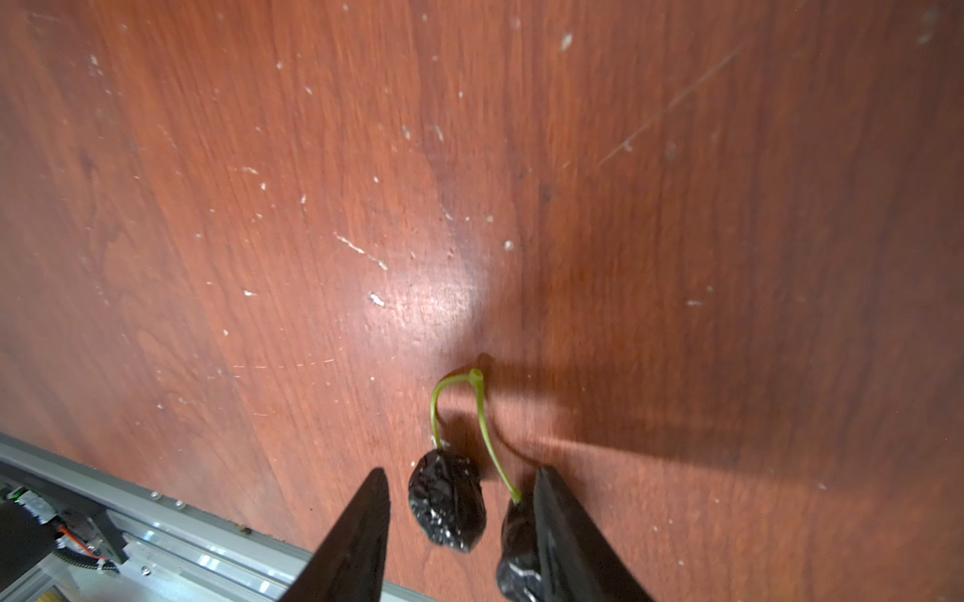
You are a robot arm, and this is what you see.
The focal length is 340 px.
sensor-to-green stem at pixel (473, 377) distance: 106 millimeters.
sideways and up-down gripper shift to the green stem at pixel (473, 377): 4 millimeters to the right; 18 millimeters up.
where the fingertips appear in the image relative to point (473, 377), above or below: Below.
